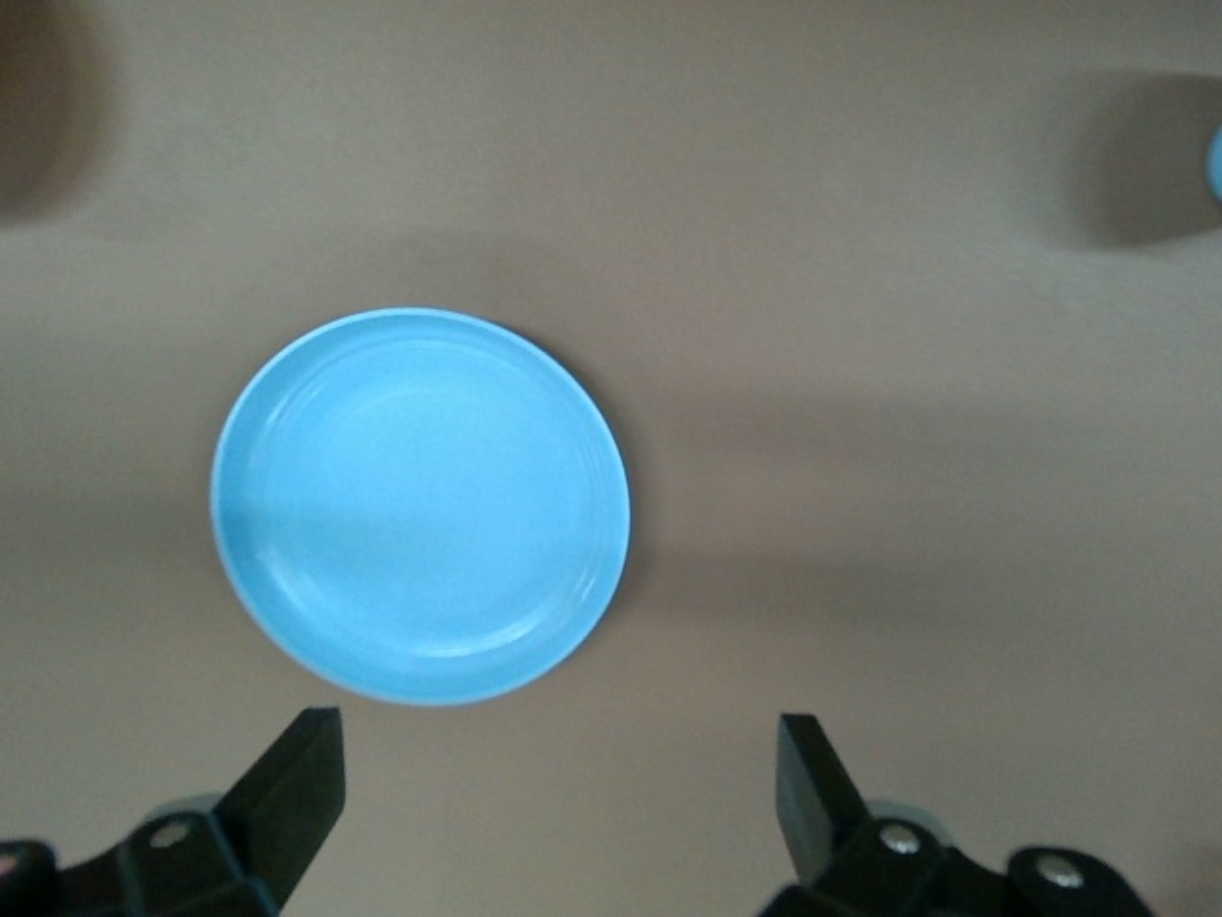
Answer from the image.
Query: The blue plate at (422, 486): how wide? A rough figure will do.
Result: about 20 cm
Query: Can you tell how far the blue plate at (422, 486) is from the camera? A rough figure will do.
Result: about 37 cm
